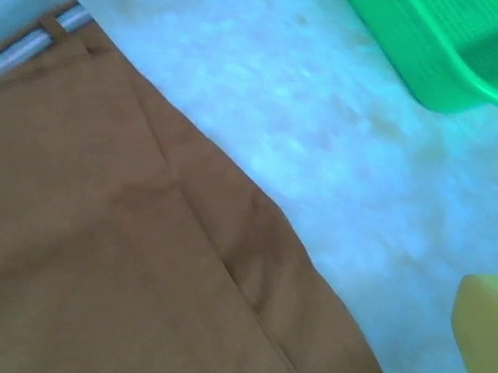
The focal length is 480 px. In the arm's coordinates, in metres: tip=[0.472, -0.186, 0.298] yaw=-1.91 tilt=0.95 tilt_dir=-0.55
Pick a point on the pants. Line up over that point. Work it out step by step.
Pants: pixel (79, 228)
Going straight down, the gripper lands at: (108, 340)
Offset right in the image ≈ -0.030 m
Offset up in the image ≈ 0.076 m
Image right, in the arm's axes = (cos(yaw), sin(yaw)) = (cos(-1.91), sin(-1.91)) = (-0.333, -0.943)
Image up, in the arm's axes = (-sin(yaw), cos(yaw)) = (0.943, -0.333)
Move = offset right * image right + offset up * image up = -0.030 * (-0.333, -0.943) + 0.076 * (0.943, -0.333) = (0.082, 0.003) m
New position = tip + move = (0.472, -0.186) + (0.082, 0.003) = (0.554, -0.183) m
Distance to move = sqrt(0.082^2 + 0.003^2) = 0.082 m
Lined up before moving (within 0.02 m)? 0.082 >= 0.02, so no
